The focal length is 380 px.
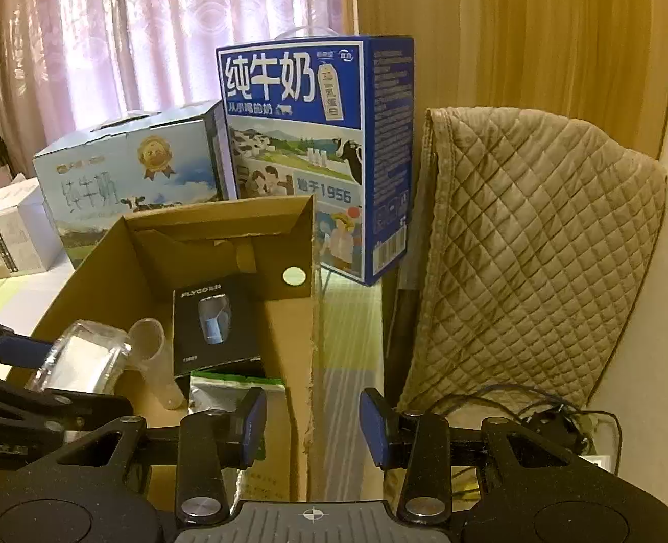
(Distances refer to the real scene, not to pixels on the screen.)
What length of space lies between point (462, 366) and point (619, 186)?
396 mm

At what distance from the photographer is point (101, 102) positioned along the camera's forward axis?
1.253 metres

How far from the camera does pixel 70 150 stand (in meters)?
0.400

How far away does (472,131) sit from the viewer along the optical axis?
0.429 meters

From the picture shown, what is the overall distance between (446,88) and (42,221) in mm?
660

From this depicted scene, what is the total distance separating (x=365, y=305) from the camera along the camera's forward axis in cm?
43.0

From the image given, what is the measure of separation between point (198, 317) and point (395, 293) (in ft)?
1.130

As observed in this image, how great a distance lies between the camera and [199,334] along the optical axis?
13.12 inches

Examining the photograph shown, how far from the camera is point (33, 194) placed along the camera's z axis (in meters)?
0.483

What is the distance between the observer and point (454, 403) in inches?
26.19

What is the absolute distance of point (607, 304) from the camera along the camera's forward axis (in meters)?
0.523

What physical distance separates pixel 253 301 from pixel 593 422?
26.56 inches

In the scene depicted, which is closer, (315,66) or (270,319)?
(315,66)

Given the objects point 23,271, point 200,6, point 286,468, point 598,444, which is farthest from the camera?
point 200,6

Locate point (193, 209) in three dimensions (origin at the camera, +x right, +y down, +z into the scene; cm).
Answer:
(-14.0, -6.5, 36.4)

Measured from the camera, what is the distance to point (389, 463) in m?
0.092

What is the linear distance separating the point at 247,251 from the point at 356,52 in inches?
8.93

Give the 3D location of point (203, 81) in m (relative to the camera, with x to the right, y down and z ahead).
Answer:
(-0.467, -0.713, 1.231)

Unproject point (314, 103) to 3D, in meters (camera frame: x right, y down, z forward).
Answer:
(-0.018, -0.173, 0.367)

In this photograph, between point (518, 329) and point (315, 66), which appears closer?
point (315, 66)

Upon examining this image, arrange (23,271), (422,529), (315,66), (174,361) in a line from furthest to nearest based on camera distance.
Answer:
(23,271) > (315,66) > (174,361) > (422,529)

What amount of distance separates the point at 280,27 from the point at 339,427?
1.271 metres

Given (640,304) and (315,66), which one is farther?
(640,304)
